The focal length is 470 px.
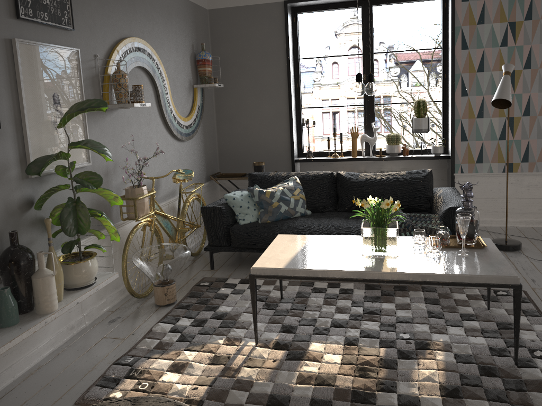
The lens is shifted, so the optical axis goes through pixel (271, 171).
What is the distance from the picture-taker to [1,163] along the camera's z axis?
258 centimetres

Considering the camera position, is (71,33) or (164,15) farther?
(164,15)

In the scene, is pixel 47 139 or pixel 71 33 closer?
pixel 47 139

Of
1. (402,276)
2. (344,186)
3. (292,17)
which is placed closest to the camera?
(402,276)

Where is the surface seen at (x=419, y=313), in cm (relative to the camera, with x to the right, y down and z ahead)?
(99, 95, 312)

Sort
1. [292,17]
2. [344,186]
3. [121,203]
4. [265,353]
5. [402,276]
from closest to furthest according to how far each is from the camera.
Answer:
[402,276]
[265,353]
[121,203]
[344,186]
[292,17]

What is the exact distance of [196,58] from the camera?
5.16 metres

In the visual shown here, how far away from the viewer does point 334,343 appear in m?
2.78

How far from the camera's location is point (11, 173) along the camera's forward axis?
2.64m

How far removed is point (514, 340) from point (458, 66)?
11.0 feet

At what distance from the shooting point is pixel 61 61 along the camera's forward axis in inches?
120

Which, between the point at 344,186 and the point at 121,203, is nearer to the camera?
the point at 121,203

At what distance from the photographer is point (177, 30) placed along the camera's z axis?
4.77m

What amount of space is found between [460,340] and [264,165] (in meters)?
3.08

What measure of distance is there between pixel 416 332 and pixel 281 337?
0.83m

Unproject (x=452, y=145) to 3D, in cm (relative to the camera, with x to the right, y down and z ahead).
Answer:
(198, -28, 513)

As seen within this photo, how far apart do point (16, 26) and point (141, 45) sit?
1363 millimetres

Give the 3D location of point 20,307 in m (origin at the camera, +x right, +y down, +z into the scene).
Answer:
(-1.35, 0.74, 2.51)

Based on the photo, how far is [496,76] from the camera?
4.96 m

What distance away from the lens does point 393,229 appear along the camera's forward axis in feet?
9.11

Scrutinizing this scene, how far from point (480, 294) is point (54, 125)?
3.14m

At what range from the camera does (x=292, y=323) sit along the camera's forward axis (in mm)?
3068

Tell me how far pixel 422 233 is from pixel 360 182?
1387mm
